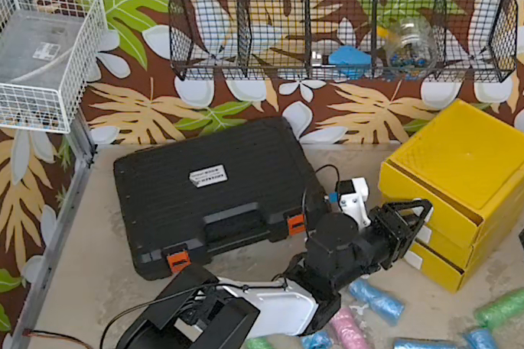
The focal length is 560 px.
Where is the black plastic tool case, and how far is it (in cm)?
(187, 202), 105.7 cm
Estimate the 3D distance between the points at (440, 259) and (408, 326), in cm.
12.9
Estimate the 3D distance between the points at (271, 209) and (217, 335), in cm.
51.3
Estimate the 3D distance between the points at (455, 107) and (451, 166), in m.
0.14
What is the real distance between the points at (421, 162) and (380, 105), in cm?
30.3
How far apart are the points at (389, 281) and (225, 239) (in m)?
0.31
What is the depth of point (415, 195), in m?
0.87
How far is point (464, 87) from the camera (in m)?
1.16
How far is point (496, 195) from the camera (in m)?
0.86
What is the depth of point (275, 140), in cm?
117.1
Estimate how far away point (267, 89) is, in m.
1.15
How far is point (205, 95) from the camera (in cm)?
116.7
